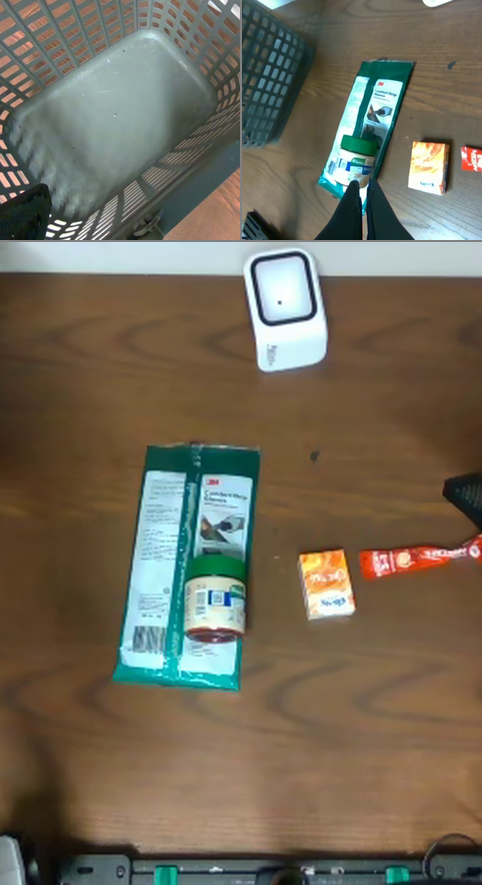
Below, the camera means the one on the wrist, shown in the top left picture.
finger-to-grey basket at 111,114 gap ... 315 millimeters
